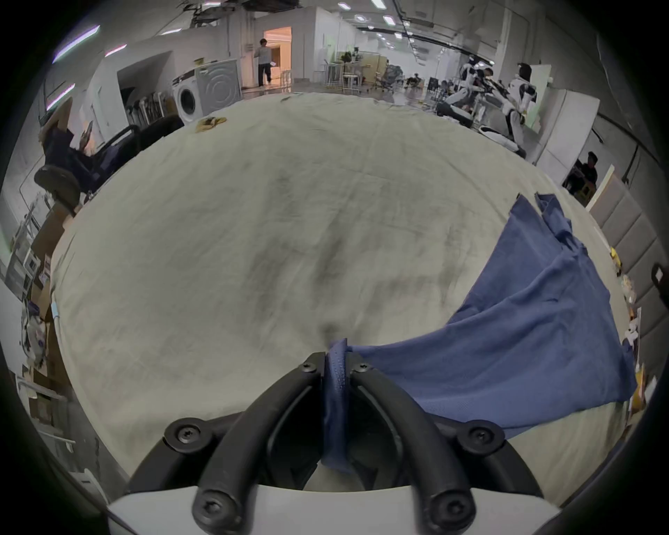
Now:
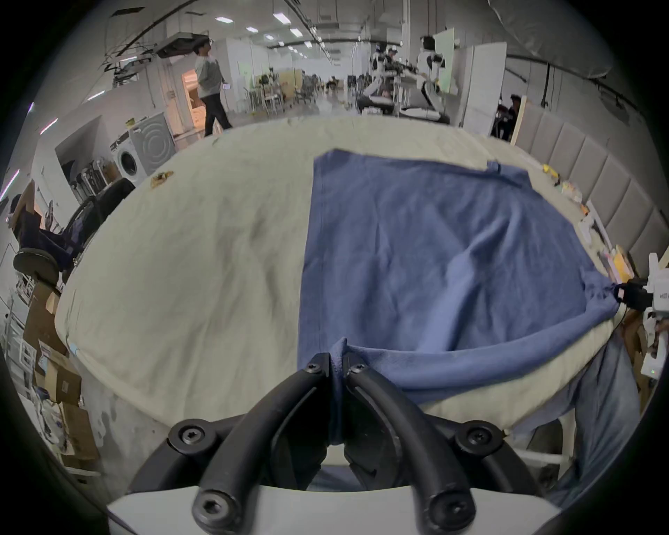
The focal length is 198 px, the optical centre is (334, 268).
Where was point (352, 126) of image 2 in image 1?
[447, 132]
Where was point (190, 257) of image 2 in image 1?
[203, 260]
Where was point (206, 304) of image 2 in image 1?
[211, 371]
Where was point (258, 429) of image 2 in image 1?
on the gripper
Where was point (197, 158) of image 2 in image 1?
[258, 111]
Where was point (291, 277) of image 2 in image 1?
hidden
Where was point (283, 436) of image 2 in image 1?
on the gripper
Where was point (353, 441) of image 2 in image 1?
on the gripper
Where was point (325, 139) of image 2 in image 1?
[420, 136]
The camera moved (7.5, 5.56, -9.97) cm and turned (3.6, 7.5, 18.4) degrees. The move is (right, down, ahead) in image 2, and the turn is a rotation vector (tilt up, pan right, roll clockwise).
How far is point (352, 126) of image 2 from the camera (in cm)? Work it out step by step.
Same point in image 1: (447, 132)
Lens distortion: too large to triangulate
Depth ≈ 62.9 cm
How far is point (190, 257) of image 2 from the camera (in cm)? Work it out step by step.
Same point in image 1: (203, 260)
Lens distortion: too large to triangulate
Depth ≈ 22.9 cm
